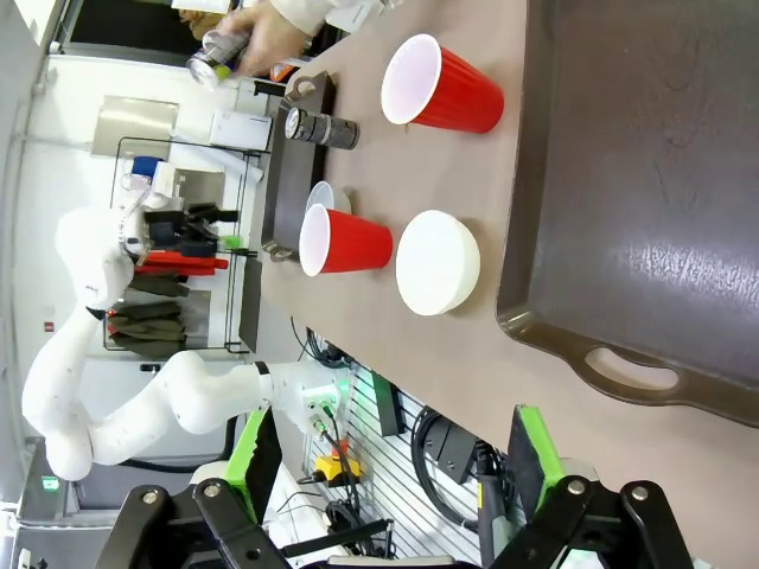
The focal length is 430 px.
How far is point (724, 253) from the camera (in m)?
0.238
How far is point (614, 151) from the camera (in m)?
0.312
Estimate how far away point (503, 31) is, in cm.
41.5
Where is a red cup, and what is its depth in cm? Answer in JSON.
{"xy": [444, 106], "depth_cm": 38.0}
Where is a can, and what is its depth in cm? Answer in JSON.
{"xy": [310, 127], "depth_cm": 63.7}
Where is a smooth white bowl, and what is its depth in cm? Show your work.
Position in the image: (439, 251)
Edge pixels: (438, 211), (438, 313)
Apparent span = 313 - 211 = 102 px
True span: about 10.5 cm
Distance = focal length * true span / apparent span = 430 * 10.5 / 102 = 44.3 cm
